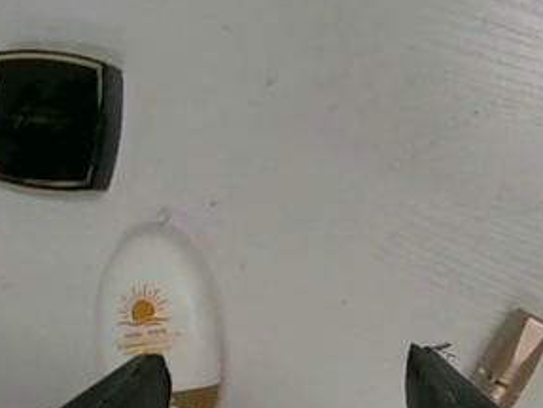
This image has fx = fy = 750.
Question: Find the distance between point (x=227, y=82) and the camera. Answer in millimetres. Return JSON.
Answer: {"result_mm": 366}

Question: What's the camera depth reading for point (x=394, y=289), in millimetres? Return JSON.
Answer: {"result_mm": 343}

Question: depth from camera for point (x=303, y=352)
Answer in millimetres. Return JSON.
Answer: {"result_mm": 352}

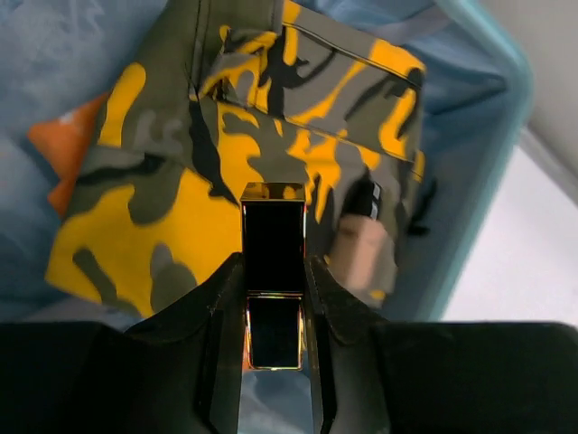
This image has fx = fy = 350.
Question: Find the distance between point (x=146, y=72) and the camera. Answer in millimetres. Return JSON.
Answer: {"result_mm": 242}

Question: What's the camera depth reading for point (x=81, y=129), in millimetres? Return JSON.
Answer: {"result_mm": 260}

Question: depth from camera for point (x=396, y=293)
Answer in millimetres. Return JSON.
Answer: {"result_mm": 356}

